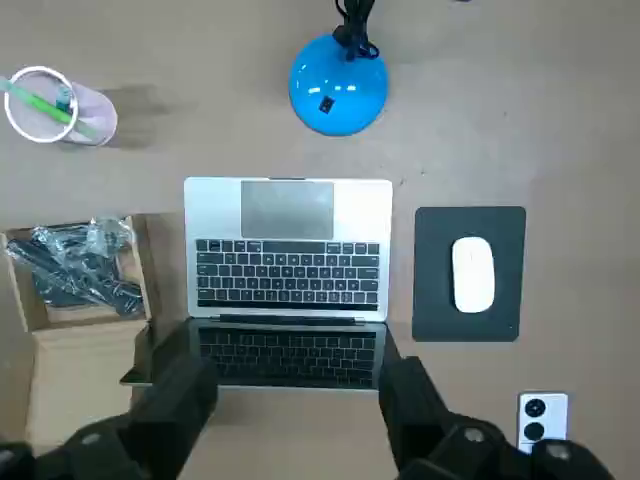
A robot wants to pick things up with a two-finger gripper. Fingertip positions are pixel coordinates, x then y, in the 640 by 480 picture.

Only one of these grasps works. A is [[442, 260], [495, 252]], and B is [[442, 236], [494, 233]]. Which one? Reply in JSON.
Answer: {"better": "A", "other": "slips"}

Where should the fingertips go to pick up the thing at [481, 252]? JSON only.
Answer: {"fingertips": [[444, 276], [495, 271]]}

